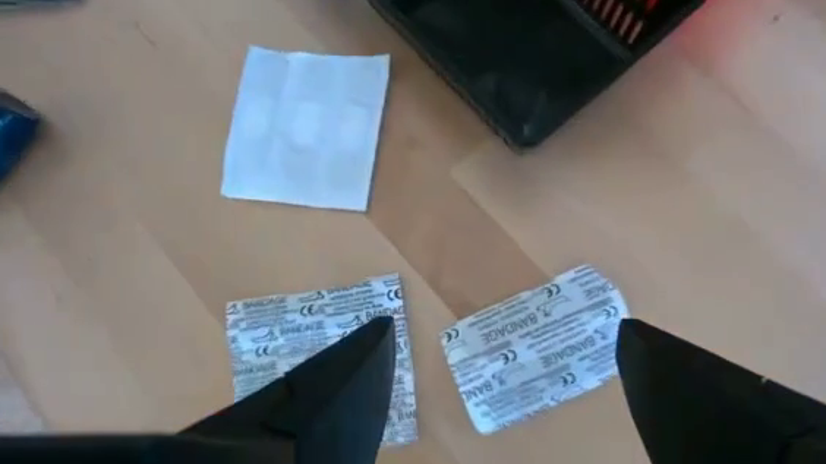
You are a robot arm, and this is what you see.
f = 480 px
Does the white packet at (306, 128) lie on the left-hand or right-hand side of the gripper? left
In gripper-forward terms, how far away is the white packet at (306, 128) from the tips? I need it in cm. Just the number. 17.4
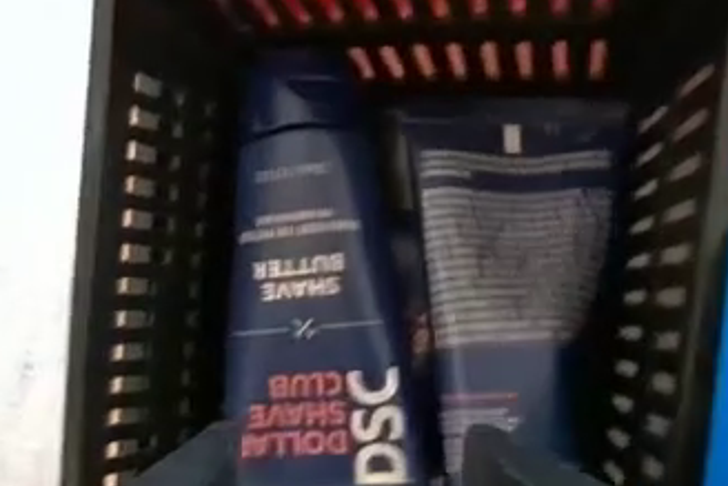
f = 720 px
Does the black bin at (132, 256) lie on the left-hand or right-hand side of the gripper? left
In gripper-forward terms, how far away is the black bin at (132, 256) from the tips? I need it in cm. Just the number. 4.8
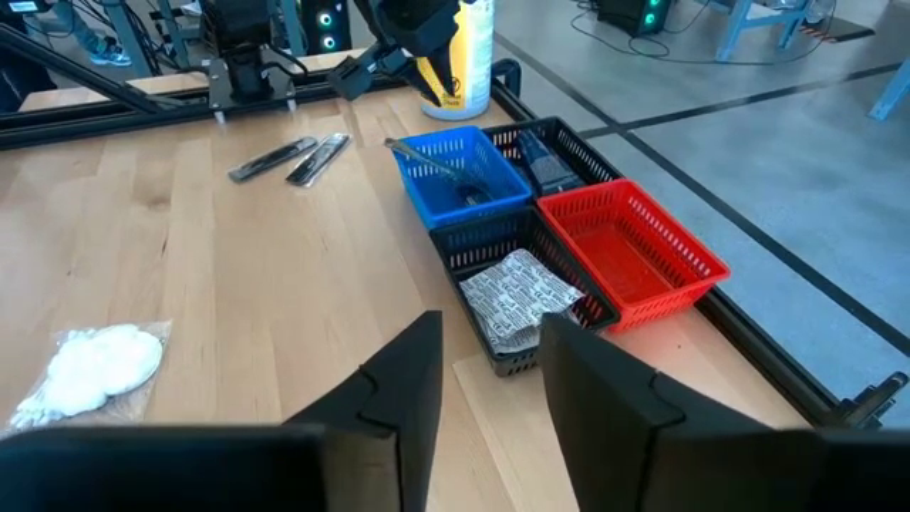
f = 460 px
Does the crinkly packet at (519, 290) lie on the left-hand or right-hand side of the gripper? right
In gripper-forward terms, how far away is the crinkly packet at (519, 290) from the tips? I need it in cm. Just the number. 28.3
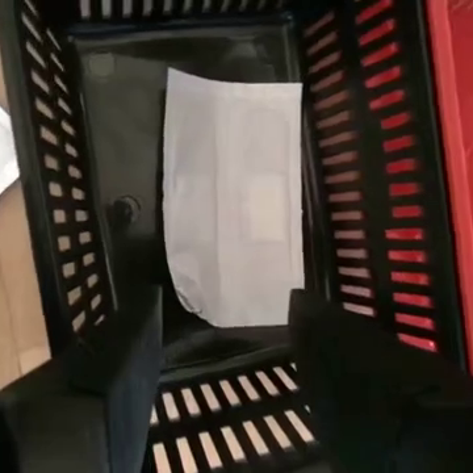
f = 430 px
Does the black bin at (54, 197) lie on the left-hand or right-hand side of the gripper? left
In gripper-forward terms, how far away is the black bin at (54, 197) from the tips? I need it in cm. Just the number. 0.7
